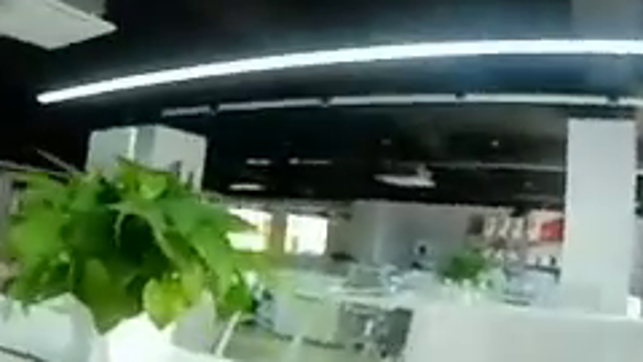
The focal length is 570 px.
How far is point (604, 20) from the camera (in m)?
2.998
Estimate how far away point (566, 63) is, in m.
3.844
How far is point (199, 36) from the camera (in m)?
4.156
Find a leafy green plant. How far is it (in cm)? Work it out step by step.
Location: (129, 242)
Edges: (11, 256), (230, 236)
Apparent size = √((230 - 11)² + (256 - 236)²) = 220 px
Physical size ≈ 27.1 cm
Depth = focal length × physical size / apparent size = 570 × 27.1 / 220 = 70.2 cm
